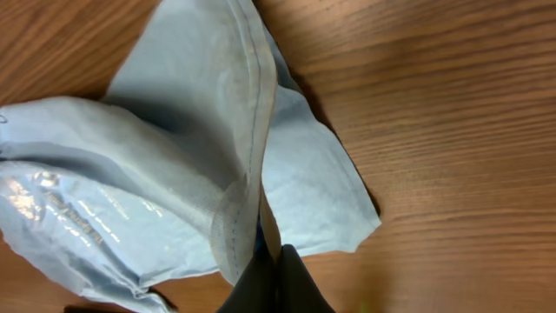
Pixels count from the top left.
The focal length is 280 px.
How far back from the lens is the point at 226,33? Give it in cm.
Around 22.8 centimetres
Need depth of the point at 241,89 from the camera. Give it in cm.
Around 24.3 centimetres
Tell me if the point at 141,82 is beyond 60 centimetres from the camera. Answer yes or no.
No
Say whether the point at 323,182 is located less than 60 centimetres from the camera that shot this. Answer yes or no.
Yes
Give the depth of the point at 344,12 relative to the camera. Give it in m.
Around 0.202 metres
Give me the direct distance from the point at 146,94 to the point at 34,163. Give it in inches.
Around 9.2 inches
